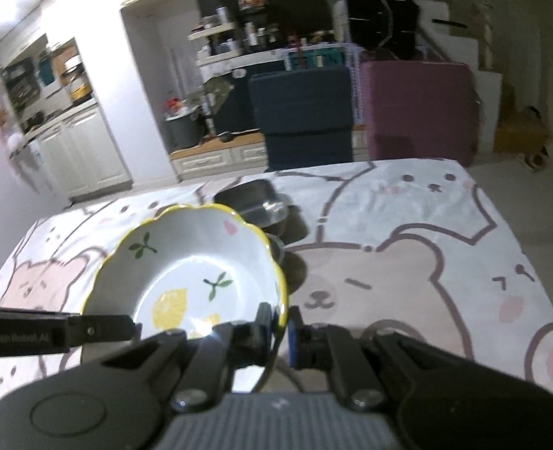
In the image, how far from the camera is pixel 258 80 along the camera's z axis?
1.02 meters

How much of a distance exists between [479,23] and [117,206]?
2.32m

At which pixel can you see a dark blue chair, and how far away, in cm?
(303,115), 110.0 cm

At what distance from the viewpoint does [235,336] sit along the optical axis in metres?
0.10

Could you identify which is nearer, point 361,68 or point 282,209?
point 282,209

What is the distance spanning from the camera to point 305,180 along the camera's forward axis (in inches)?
22.39

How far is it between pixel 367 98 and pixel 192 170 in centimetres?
140.6

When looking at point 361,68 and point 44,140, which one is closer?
point 361,68

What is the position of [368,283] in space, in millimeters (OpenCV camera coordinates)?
(116, 73, 359)

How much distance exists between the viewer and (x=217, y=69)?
1.84m

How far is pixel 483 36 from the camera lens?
4.523ft

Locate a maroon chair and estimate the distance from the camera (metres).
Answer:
(419, 110), 1.622 metres

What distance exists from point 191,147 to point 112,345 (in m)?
2.20

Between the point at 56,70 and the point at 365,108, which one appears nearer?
the point at 365,108

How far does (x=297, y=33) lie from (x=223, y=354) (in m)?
2.20

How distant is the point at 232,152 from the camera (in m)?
2.15

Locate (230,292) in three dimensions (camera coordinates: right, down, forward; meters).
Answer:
(-0.027, 0.040, 0.173)

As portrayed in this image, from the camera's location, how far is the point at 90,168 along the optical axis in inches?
90.13

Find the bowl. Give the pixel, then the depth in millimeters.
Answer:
(191,267), 189 millimeters

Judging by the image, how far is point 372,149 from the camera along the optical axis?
179.7 cm
